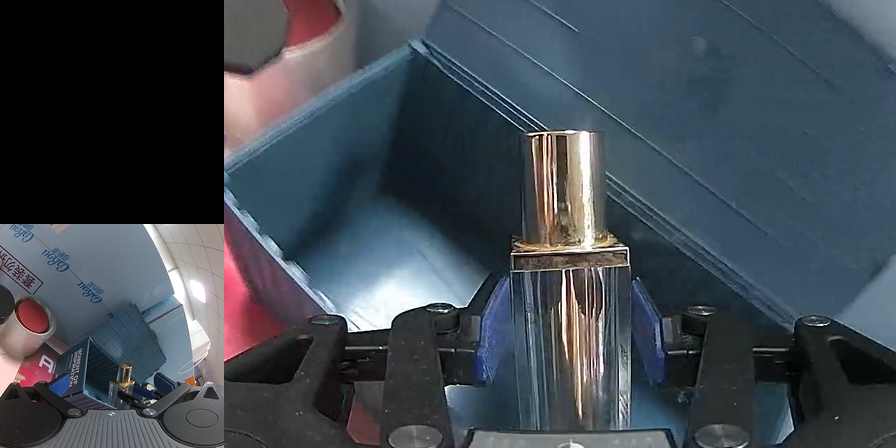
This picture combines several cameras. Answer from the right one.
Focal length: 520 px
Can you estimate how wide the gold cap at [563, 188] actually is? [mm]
About 23 mm
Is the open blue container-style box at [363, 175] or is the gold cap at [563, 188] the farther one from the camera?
The open blue container-style box
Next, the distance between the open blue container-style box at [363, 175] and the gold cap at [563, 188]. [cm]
About 13.4 cm
